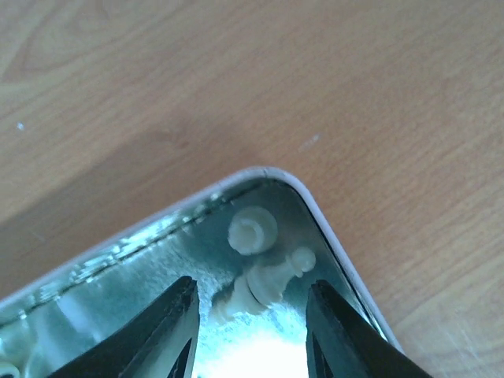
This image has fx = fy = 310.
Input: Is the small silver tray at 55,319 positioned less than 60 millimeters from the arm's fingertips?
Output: no
